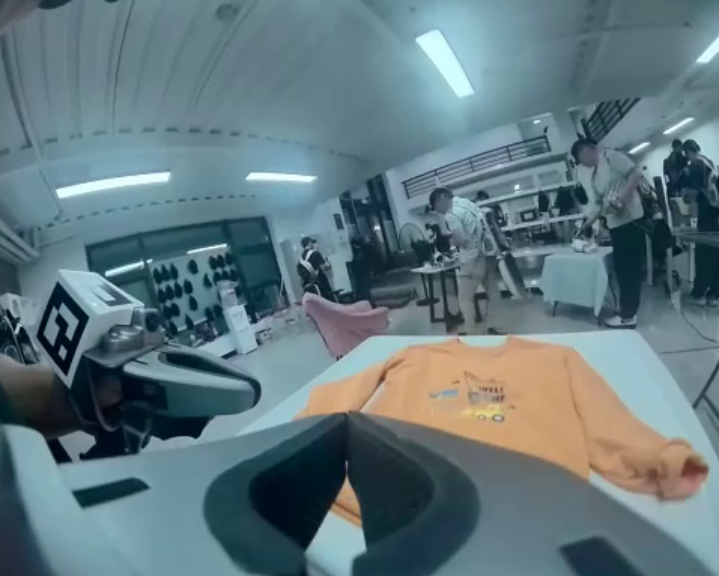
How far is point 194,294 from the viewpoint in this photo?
351.8 cm

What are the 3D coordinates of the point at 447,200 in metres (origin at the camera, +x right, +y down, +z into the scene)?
(0.824, -0.820, 2.003)

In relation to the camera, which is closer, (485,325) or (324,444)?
(324,444)

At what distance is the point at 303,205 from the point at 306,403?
5414 mm

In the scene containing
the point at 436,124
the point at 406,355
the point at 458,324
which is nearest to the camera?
the point at 406,355

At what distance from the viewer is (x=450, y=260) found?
236.5 cm

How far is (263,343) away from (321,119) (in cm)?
367.2

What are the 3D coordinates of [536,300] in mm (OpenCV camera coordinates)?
(2341, 131, 2598)

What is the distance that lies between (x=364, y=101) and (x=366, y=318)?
2.505 meters

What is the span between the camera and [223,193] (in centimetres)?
344.1

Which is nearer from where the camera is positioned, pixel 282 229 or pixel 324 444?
pixel 324 444

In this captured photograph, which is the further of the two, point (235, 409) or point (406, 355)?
point (406, 355)

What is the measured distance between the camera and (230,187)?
10.982 ft

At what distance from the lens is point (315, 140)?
2.913m

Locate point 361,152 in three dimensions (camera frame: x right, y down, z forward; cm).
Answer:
(5.7, -235.5, 365.0)

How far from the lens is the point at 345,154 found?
11.748ft

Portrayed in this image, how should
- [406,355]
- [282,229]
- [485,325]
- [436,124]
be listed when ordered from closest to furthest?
[406,355] < [485,325] < [436,124] < [282,229]

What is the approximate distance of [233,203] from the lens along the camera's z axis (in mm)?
3939

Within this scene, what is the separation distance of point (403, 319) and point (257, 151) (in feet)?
10.353

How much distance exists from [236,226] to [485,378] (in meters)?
5.005

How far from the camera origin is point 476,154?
7.425 meters

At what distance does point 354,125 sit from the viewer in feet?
9.129

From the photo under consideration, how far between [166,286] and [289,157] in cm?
297.8
